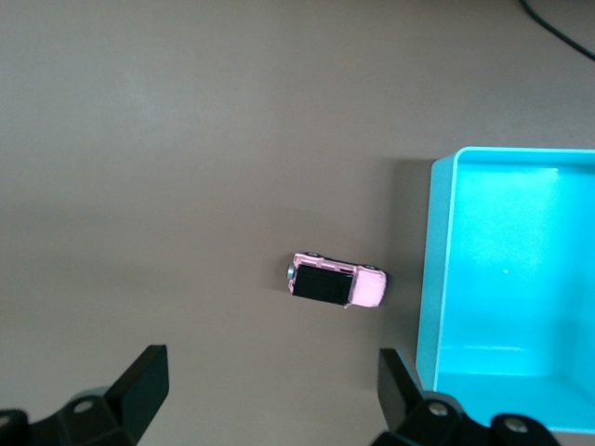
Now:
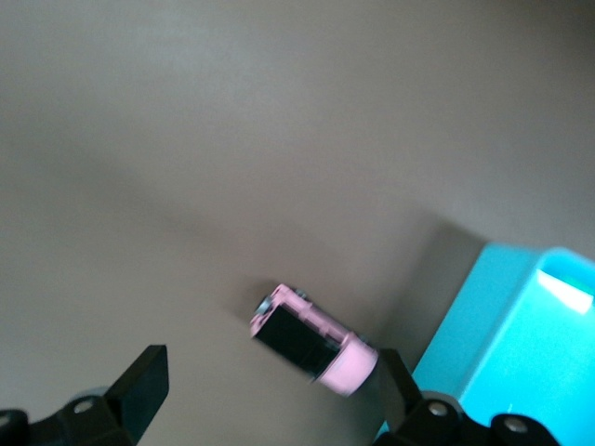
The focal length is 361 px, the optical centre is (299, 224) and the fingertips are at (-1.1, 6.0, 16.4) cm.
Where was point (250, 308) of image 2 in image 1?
[283, 278]
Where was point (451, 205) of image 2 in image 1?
[396, 147]
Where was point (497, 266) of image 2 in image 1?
[440, 177]
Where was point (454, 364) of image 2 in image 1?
[437, 261]
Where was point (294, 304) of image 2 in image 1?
[309, 262]
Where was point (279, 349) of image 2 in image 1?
[312, 296]
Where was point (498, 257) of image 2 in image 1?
[439, 170]
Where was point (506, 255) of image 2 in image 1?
[442, 166]
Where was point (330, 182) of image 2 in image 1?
[303, 170]
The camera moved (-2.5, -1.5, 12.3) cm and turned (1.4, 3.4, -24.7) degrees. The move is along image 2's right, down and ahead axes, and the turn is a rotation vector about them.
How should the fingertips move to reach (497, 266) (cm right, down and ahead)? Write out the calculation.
In image 1: (440, 177)
Lens distortion: small
Corrected for the turn = (440, 177) rotated by (-1.4, -3.4, 24.7) degrees = (421, 244)
Disparity in x = 421 - 497 = -76 px
Pixels from centre = 421 - 299 = 122 px
Depth = (focal length * move right - pixels from centre * move ahead) / disparity = (361 * (-2.5) - 122 * 12.3) / (-76) = (-902.5 - 1500.6) / (-76) = -2403.1 / (-76) = 31.6 cm
Right of the camera ~ 17.5 cm
Down from the camera ~ 3.7 cm
From the fingertips = (right, down, depth) - fingertips = (17.5, 3.7, 31.6) - (-1.1, 6.0, 16.4) = (18.6, -2.3, 15.2) cm
Between the fingers? no
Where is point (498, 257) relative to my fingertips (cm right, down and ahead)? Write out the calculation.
In image 1: (439, 170)
Lens distortion: small
Corrected for the turn = (439, 170) rotated by (-1.4, -3.4, 24.7) degrees = (423, 237)
Disparity in x = 423 - 498 = -75 px
Pixels from centre = 423 - 299 = 124 px
Depth = (focal length * move right - pixels from centre * move ahead) / disparity = (361 * (-2.5) - 124 * 12.3) / (-75) = (-902.5 - 1525.2) / (-75) = -2427.7 / (-75) = 32.4 cm
Right of the camera = (x - centre x) * depth / focal length = (498 - 299) * 32.4 / 361 = 17.9 cm
Down from the camera = (y - centre y) * depth / focal length = (257 - 224) * 32.4 / 361 = 3.0 cm
From the fingertips = (right, down, depth) - fingertips = (17.9, 3.0, 32.4) - (-1.1, 6.0, 16.4) = (19.0, -3.0, 16.0) cm
Between the fingers? no
